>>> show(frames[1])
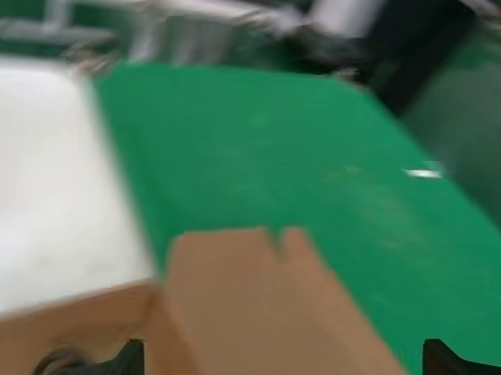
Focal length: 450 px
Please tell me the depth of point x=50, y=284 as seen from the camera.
Roughly 0.420 metres from the viewpoint.
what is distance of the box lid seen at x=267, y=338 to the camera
Roughly 0.418 metres from the viewpoint.
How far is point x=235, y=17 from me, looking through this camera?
I'd estimate 1.164 metres.
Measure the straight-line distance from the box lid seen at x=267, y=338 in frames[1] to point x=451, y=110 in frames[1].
About 2.980 metres.
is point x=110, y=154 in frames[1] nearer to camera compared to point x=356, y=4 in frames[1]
yes
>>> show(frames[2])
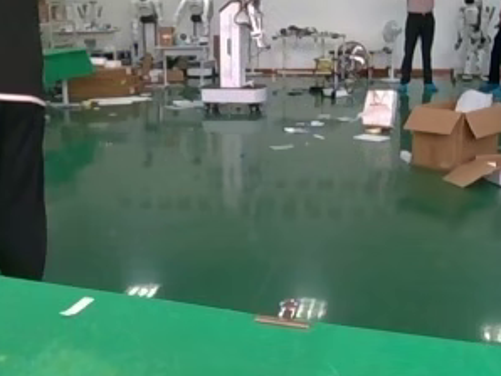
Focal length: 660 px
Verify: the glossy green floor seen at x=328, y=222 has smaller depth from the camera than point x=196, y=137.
yes
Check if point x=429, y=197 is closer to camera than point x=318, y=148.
yes
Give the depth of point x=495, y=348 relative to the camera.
The camera is 0.815 metres from point x=495, y=348.
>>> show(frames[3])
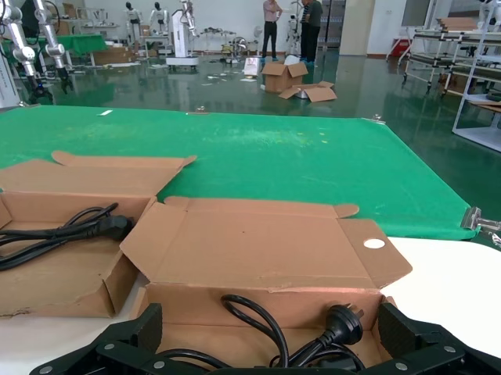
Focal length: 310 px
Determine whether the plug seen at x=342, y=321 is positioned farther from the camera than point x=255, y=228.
no
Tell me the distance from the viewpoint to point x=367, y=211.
It's roughly 0.487 metres from the lens.
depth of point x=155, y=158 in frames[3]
I'd estimate 0.660 metres.
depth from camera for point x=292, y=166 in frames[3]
Around 0.636 metres.
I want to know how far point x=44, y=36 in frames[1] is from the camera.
The depth is 1.588 metres.
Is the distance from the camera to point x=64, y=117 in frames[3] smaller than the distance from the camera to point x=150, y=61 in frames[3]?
yes
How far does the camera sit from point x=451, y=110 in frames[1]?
It's about 2.986 metres away.
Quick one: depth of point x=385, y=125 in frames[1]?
Roughly 0.886 metres from the viewpoint.
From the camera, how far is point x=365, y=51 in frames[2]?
The camera is 6.876 metres from point x=365, y=51 in frames[2].
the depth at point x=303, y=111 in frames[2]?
5.925 metres or so.
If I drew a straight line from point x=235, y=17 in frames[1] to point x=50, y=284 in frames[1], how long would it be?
I'd say 0.931 metres.
